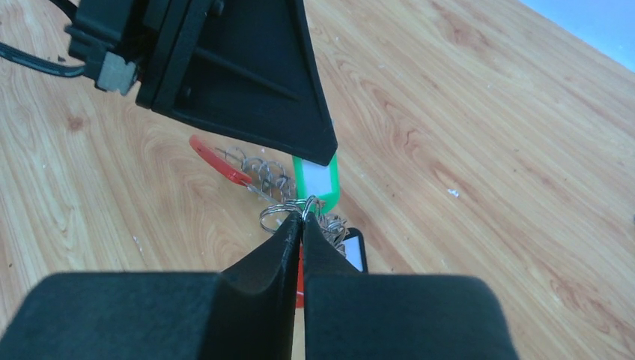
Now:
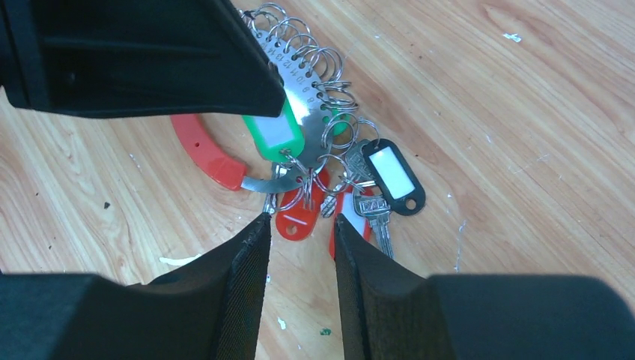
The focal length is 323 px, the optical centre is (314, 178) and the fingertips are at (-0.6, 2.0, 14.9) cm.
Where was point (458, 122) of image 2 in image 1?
[420, 247]
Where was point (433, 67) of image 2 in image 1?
[403, 204]
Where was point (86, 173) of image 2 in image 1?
[79, 249]
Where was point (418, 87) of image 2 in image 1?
[392, 217]
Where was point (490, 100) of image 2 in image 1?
[442, 234]
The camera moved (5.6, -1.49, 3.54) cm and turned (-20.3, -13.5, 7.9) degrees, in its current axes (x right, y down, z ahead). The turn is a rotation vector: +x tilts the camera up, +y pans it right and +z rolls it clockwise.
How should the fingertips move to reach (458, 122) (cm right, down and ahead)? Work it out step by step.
Same point in image 1: (420, 247)
Lens distortion: small
With the camera's turn undone = (420, 247) rotated by (20.3, 13.5, -7.9) degrees = (514, 110)
Disparity in x = 514 − 458 = 56 px
Pixels from centre = 514 − 314 = 200 px
Depth = (focal length × move right − pixels from centre × move ahead) / disparity = (323 × 5.6 − 200 × 3.54) / 56 = (1808.8 − 708) / 56 = 1100.8 / 56 = 19.7 cm
Right of the camera = (x − centre x) × depth / focal length = (458 − 314) × 19.7 / 323 = 8.8 cm
Down from the camera = (y − centre y) × depth / focal length = (122 − 178) × 19.7 / 323 = -3.4 cm
Offset = (right, down, depth) − fingertips = (8.8, -3.4, 19.7) − (-0.6, 2.0, 14.9) = (9.4, -5.4, 4.8) cm
Between the fingers? no
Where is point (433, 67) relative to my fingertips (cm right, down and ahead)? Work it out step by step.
Same point in image 1: (403, 204)
Lens distortion: small
With the camera's turn undone = (403, 204) rotated by (20.3, 13.5, -7.9) degrees = (494, 63)
Disparity in x = 494 − 433 = 61 px
Pixels from centre = 494 − 314 = 180 px
Depth = (focal length × move right − pixels from centre × move ahead) / disparity = (323 × 5.6 − 180 × 3.54) / 61 = (1808.8 − 637.2) / 61 = 1171.6 / 61 = 19.2 cm
Right of the camera = (x − centre x) × depth / focal length = (433 − 314) × 19.2 / 323 = 7.1 cm
Down from the camera = (y − centre y) × depth / focal length = (67 − 178) × 19.2 / 323 = -6.6 cm
Offset = (right, down, depth) − fingertips = (7.1, -6.6, 19.2) − (-0.6, 2.0, 14.9) = (7.7, -8.6, 4.3) cm
Between the fingers? no
